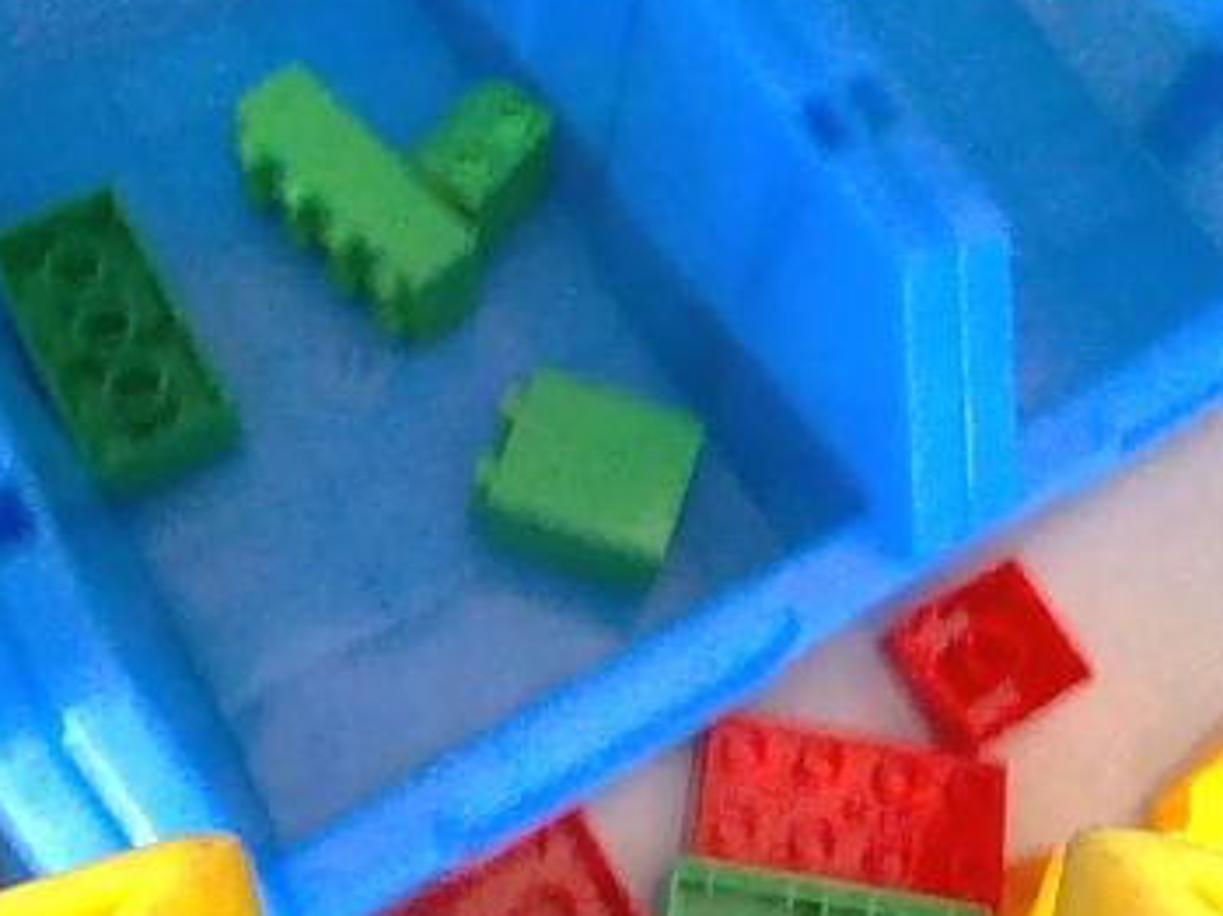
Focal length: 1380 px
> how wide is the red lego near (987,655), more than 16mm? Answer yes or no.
Yes
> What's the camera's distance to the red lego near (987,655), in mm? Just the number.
295
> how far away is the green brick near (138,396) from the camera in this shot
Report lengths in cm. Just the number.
29.6
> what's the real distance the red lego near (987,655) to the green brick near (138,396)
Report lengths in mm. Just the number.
191
